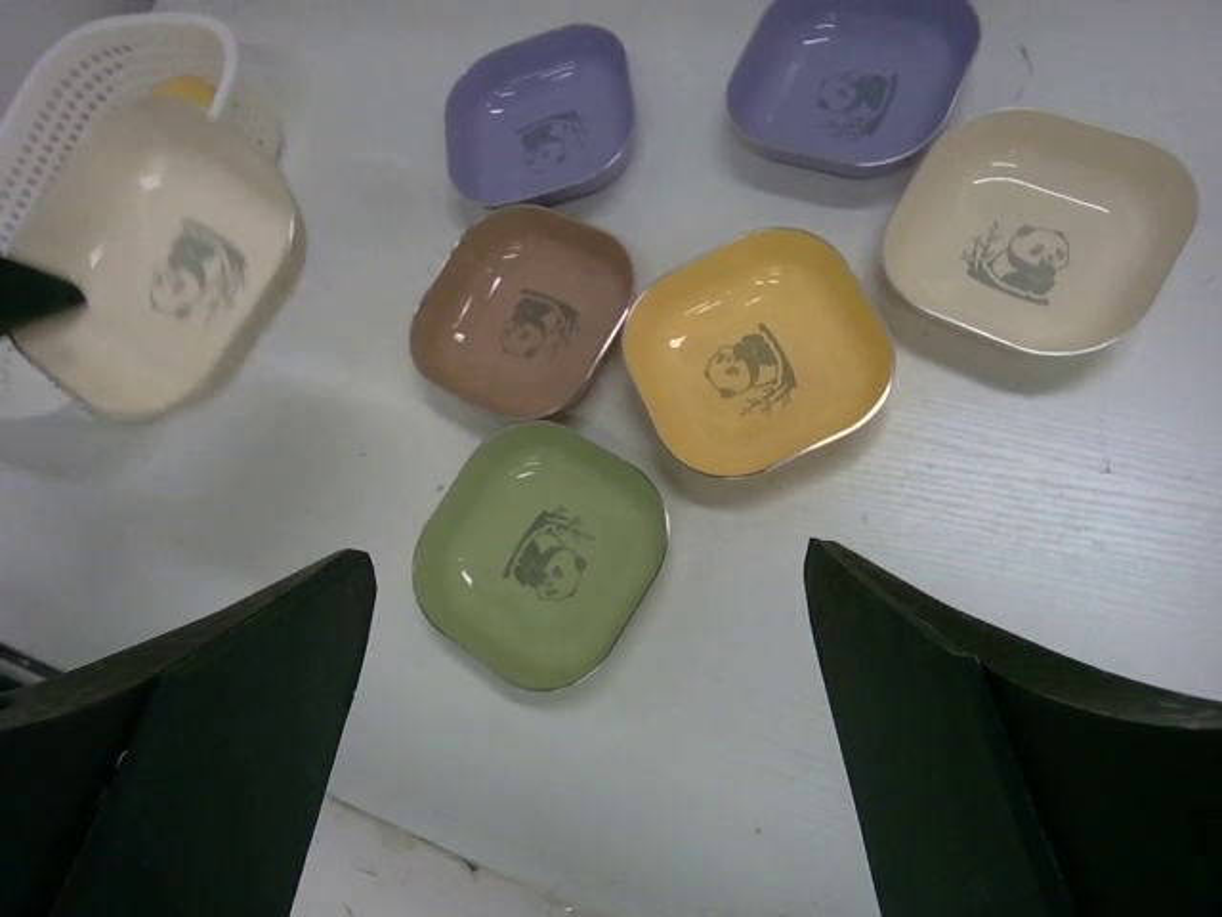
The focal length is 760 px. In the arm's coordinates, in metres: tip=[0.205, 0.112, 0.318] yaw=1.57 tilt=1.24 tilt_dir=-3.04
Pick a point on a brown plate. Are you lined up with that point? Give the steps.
Brown plate: pixel (520, 316)
Going straight down, the gripper lands at: (757, 676)
Offset right in the image ≈ -0.146 m
Offset up in the image ≈ 0.248 m
Image right, in the arm's axes = (cos(yaw), sin(yaw)) = (cos(1.57), sin(1.57)) = (0.001, 1.000)
Image up, in the arm's axes = (-sin(yaw), cos(yaw)) = (-1.000, 0.001)
Move = offset right × image right + offset up × image up = -0.146 × (0.001, 1.000) + 0.248 × (-1.000, 0.001) = (-0.248, -0.146) m
Goal = tip + move = (0.205, 0.112) + (-0.248, -0.146) = (-0.043, -0.034) m
Distance to move = √((-0.248)² + (-0.146)²) = 0.288 m
Lined up (within 0.02 m)? 0.288 ≥ 0.02, so no
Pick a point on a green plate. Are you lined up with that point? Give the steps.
Green plate: pixel (541, 553)
Going straight down, the gripper lands at: (757, 676)
Offset right in the image ≈ -0.128 m
Offset up in the image ≈ 0.078 m
Image right, in the arm's axes = (cos(yaw), sin(yaw)) = (cos(1.57), sin(1.57)) = (0.001, 1.000)
Image up, in the arm's axes = (-sin(yaw), cos(yaw)) = (-1.000, 0.001)
Move = offset right × image right + offset up × image up = -0.128 × (0.001, 1.000) + 0.078 × (-1.000, 0.001) = (-0.078, -0.128) m
Goal = tip + move = (0.205, 0.112) + (-0.078, -0.128) = (0.127, -0.016) m
Distance to move = √((-0.078)² + (-0.128)²) = 0.150 m
Lined up (within 0.02 m)? 0.150 ≥ 0.02, so no
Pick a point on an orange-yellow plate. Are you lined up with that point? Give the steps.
Orange-yellow plate: pixel (757, 348)
Going straight down, the gripper lands at: (757, 676)
Offset right in the image ≈ 0.015 m
Offset up in the image ≈ 0.197 m
Image right, in the arm's axes = (cos(yaw), sin(yaw)) = (cos(1.57), sin(1.57)) = (0.001, 1.000)
Image up, in the arm's axes = (-sin(yaw), cos(yaw)) = (-1.000, 0.001)
Move = offset right × image right + offset up × image up = 0.015 × (0.001, 1.000) + 0.197 × (-1.000, 0.001) = (-0.197, 0.015) m
Goal = tip + move = (0.205, 0.112) + (-0.197, 0.015) = (0.008, 0.127) m
Distance to move = √((-0.197)² + 0.015²) = 0.198 m
Lined up (within 0.02 m)? 0.198 ≥ 0.02, so no
